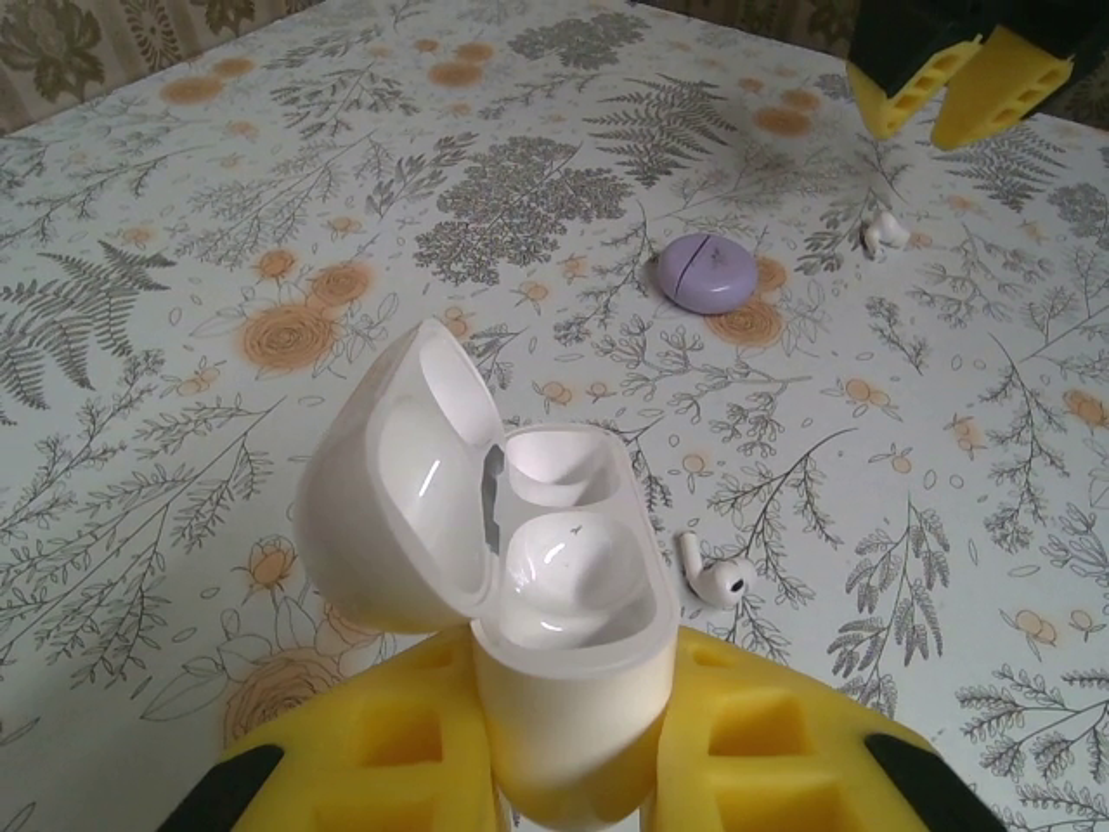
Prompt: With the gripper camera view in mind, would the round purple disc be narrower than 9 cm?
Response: Yes

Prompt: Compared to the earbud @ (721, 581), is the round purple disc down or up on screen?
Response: up

